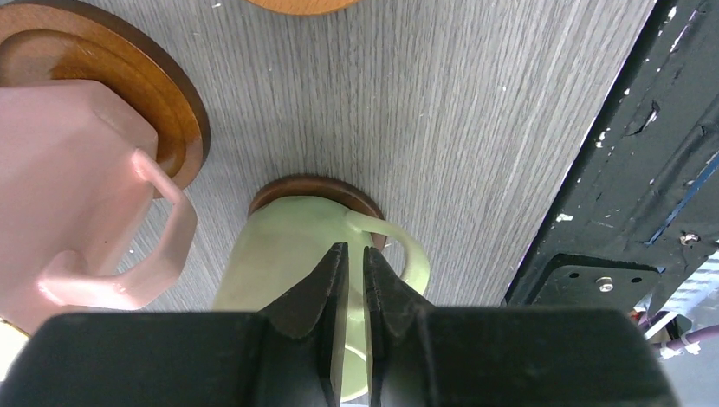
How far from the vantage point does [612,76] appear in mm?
163

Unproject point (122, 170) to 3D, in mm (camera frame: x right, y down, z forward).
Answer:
(-99, -14, 155)

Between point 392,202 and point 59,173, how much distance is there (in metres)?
0.159

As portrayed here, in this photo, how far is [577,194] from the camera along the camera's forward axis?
0.210 m

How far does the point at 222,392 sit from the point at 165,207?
0.248 m

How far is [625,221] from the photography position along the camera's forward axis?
220 mm

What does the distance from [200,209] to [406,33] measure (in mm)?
171

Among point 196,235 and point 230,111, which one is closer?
point 230,111

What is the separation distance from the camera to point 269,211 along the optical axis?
208 millimetres

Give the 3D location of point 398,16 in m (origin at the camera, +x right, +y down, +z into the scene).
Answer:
(0.016, -0.077, 0.154)

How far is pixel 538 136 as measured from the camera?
0.187m

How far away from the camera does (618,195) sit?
20.8 centimetres

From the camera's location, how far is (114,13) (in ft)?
0.532

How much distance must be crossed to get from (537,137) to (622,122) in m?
0.038

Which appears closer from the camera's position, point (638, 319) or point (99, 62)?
point (99, 62)

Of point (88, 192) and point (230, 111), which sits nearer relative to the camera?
point (88, 192)

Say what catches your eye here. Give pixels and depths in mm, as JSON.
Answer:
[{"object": "green cup", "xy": [288, 254], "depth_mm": 181}]

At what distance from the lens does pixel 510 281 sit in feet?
0.898
